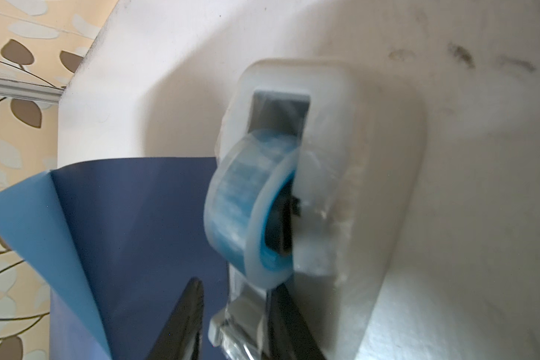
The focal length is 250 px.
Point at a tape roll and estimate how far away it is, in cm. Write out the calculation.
Pixel: (252, 178)
Opposite edges: (205, 206), (289, 210)
Size in pixels = √((289 - 205)² + (210 - 206)²) = 84 px
True size ≈ 2.6 cm
Distance from the camera = focal length · true size / size in pixels = 250 · 2.6 / 84 = 7.7 cm
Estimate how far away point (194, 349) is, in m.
0.064
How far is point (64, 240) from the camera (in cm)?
12.0
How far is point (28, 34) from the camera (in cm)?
46.2
